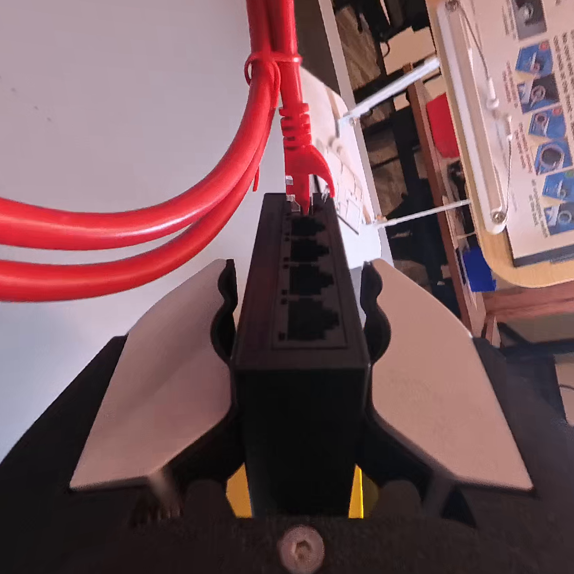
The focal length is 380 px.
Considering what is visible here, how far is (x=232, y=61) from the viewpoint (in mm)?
306

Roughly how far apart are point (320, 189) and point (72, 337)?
301 mm

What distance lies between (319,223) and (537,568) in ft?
0.276

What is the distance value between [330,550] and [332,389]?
24 mm

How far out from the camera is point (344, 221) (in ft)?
1.406

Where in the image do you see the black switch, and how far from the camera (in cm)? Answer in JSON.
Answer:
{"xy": [300, 373], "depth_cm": 6.4}

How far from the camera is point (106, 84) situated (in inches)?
7.84

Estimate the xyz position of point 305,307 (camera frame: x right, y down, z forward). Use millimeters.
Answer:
(4, 4, 77)

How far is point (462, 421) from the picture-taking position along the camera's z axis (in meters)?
0.070

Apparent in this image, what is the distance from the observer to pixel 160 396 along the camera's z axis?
3.04 inches

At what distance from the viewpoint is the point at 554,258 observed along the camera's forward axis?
1.130ft

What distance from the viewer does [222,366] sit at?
0.084 metres

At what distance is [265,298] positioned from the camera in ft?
0.262

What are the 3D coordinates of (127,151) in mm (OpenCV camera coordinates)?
(-83, -71, 202)

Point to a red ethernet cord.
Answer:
(49, 228)

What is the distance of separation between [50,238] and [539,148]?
1.326ft
